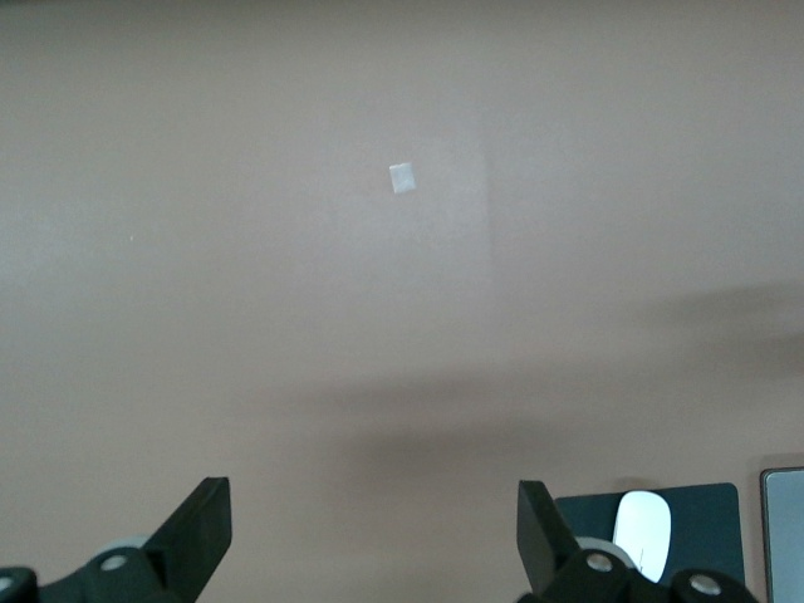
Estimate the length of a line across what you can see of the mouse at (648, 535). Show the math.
True span ≈ 5.9 cm
Edges: (615, 531), (670, 539)
Span in the image = √((670 - 615)² + (539 - 531)²) = 56 px
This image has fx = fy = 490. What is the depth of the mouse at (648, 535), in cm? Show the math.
Depth = focal length × true span / span in the image = 490 × 5.9 / 56 = 51.6 cm
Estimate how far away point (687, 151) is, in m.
0.512
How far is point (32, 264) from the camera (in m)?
0.572
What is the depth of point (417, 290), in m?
0.544
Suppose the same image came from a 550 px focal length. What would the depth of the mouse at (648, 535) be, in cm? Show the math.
Depth = focal length × true span / span in the image = 550 × 5.9 / 56 = 57.9 cm
